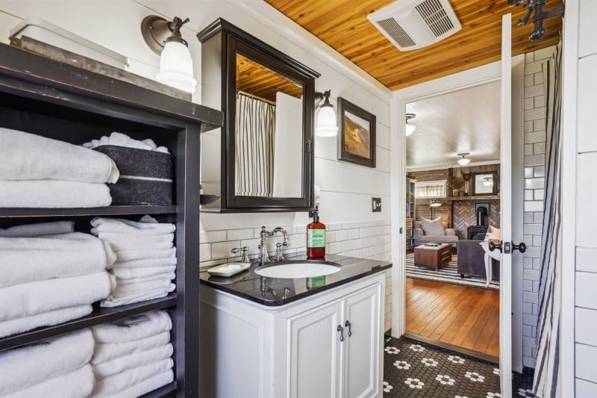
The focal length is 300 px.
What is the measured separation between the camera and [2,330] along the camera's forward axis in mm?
566

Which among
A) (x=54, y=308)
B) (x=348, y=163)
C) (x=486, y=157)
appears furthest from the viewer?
(x=486, y=157)

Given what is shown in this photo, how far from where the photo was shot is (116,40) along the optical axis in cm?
107

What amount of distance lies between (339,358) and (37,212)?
3.85ft

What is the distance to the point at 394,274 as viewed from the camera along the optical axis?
107 inches

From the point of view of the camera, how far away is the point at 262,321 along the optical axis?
3.29ft

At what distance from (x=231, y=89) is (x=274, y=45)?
0.57 meters

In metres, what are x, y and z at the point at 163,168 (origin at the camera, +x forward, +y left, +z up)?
(0.86, 0.39, 0.09)

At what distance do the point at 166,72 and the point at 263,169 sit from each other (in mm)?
585

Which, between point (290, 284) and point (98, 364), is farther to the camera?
point (290, 284)

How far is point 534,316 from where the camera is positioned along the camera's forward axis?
212 cm

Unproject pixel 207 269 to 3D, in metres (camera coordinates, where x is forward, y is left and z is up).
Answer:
(1.31, 0.40, -0.31)

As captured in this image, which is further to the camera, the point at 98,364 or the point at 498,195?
the point at 498,195

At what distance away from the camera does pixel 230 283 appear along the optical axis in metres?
1.13

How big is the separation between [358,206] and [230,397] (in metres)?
1.58

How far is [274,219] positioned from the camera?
1656mm

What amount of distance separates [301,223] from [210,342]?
0.84 m

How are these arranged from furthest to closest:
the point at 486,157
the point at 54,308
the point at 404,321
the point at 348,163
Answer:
the point at 486,157 → the point at 404,321 → the point at 348,163 → the point at 54,308

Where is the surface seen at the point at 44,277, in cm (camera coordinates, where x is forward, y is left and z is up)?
(62, 53, -16)

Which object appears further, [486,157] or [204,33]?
[486,157]

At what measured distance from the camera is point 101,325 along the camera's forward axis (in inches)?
29.9

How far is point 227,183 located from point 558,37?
2.31 meters

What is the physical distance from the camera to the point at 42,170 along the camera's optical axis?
618 mm
